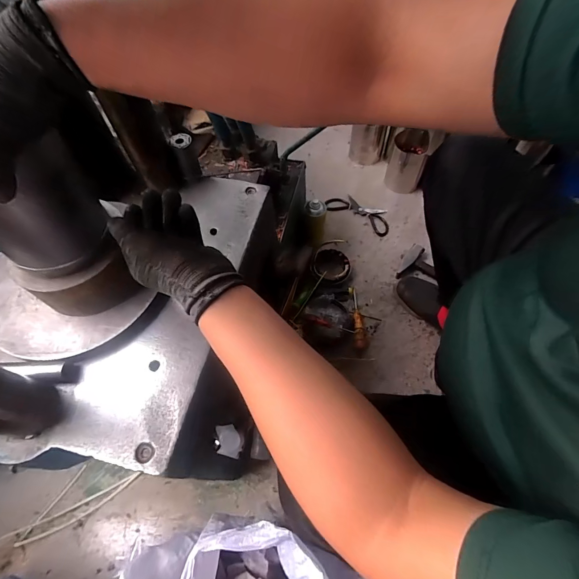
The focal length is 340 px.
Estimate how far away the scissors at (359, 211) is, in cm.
112.4
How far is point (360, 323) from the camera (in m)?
0.907
